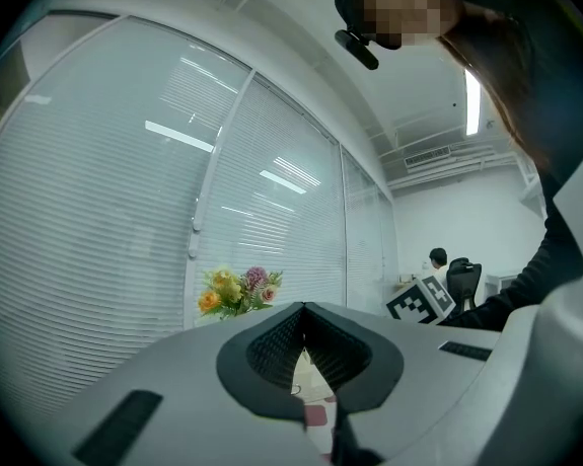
Tell me how far into the scene the surface at (188, 173) sits, measured from the camera. (Unit: cm)
=> approximately 52.5 cm
For this image, determine the depth of the surface at (216, 144). (Unit: cm)
=> approximately 60.0 cm
For the surface at (391, 135) and the surface at (287, 164), which is farther from the camera?
=> the surface at (391, 135)
